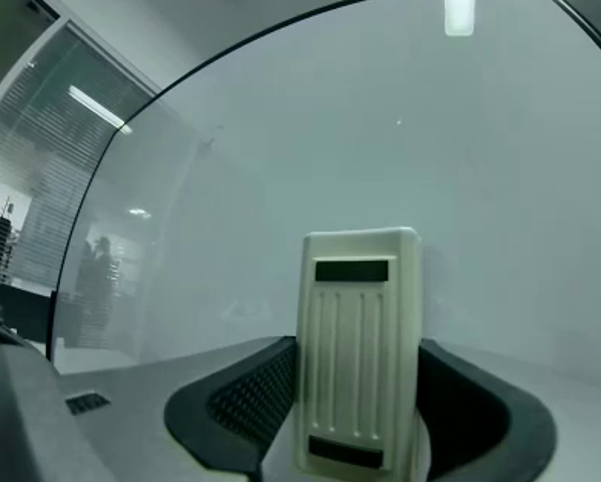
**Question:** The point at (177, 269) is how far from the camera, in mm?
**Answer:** 225mm

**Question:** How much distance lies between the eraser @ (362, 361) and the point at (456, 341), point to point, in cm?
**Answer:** 5.2cm

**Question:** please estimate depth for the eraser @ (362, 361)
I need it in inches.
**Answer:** 3.2in

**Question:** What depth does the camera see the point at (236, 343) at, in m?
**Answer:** 0.162m

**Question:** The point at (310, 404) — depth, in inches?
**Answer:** 3.4in

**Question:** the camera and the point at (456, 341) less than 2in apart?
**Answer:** No

